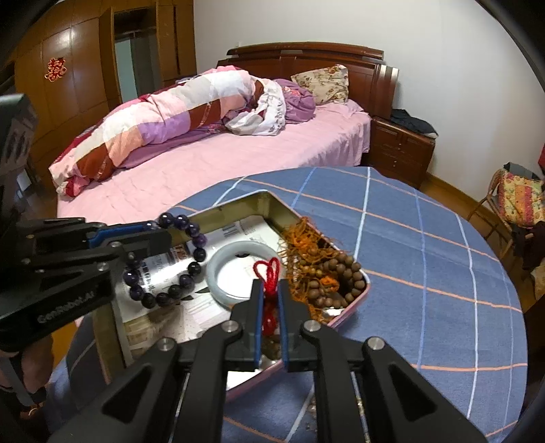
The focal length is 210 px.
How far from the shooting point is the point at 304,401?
116 mm

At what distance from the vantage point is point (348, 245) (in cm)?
22.1

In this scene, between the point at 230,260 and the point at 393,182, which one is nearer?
the point at 230,260

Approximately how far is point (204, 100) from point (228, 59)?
73.20 inches

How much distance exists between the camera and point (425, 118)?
1202 millimetres

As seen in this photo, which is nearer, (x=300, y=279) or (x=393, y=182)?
(x=300, y=279)

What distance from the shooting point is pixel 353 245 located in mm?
221

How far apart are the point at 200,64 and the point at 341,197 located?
130.31 inches

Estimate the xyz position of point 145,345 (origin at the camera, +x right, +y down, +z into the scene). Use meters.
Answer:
(-0.102, 0.095, 0.136)

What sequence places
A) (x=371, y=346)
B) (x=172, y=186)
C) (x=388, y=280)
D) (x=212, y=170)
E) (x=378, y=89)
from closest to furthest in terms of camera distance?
(x=371, y=346) < (x=388, y=280) < (x=172, y=186) < (x=212, y=170) < (x=378, y=89)

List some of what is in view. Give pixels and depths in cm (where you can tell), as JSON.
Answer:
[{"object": "blue checked tablecloth", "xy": [426, 256], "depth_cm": 20.1}, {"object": "knotted red cord", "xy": [269, 269]}]

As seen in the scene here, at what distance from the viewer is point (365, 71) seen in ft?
3.788

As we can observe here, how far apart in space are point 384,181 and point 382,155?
1.386 meters

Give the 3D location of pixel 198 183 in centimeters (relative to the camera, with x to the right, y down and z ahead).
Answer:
(-20.0, -14.7, 58.6)

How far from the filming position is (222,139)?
33.42 inches

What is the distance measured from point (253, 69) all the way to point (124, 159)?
1824 millimetres

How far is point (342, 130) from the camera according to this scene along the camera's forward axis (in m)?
1.008

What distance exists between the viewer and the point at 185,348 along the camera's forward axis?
64 millimetres
